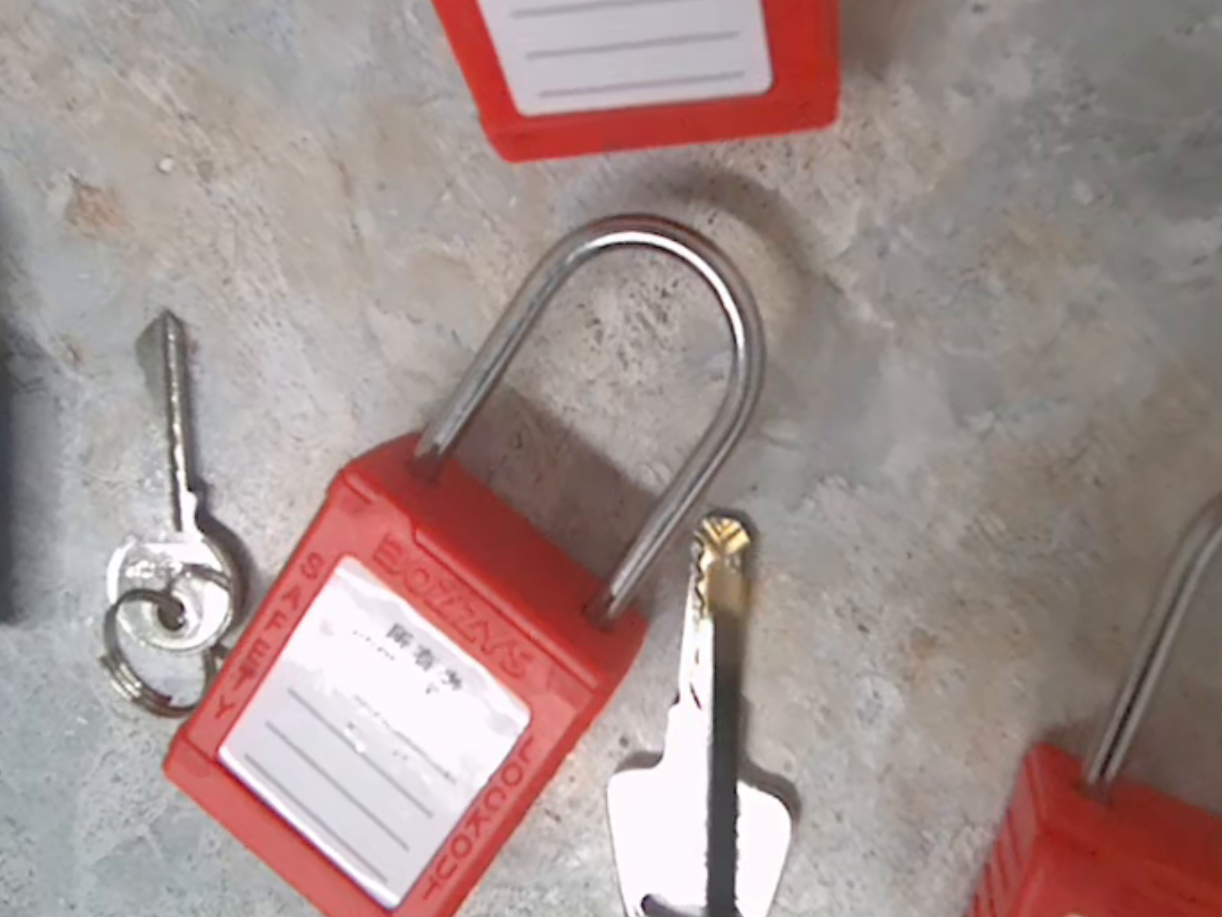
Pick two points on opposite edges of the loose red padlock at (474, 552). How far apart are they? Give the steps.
True size ≈ 3.8 cm
Edge pixels: (351, 465), (629, 662)
Size in pixels = √((629 - 351)² + (662 - 465)²) = 341 px
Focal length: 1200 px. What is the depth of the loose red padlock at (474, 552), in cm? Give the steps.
Depth = focal length · true size / size in pixels = 1200 · 3.8 / 341 = 13.4 cm
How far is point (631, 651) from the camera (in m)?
0.140
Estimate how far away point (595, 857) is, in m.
0.158
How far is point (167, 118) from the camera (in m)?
0.157
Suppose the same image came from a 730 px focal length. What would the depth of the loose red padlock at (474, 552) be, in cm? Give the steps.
Depth = focal length · true size / size in pixels = 730 · 3.8 / 341 = 8.1 cm
